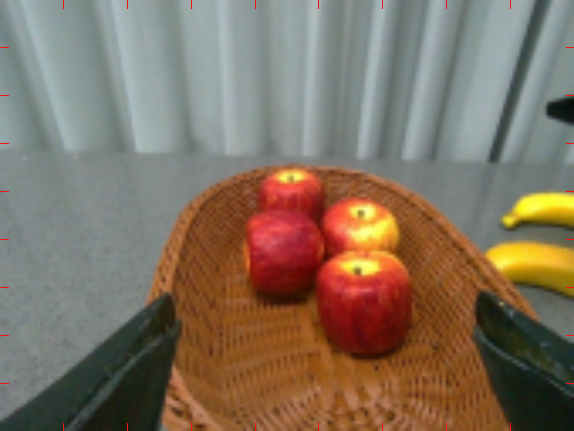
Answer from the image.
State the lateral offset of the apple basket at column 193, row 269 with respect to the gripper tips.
left by 3.2 inches

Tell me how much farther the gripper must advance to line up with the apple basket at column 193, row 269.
5.8 inches

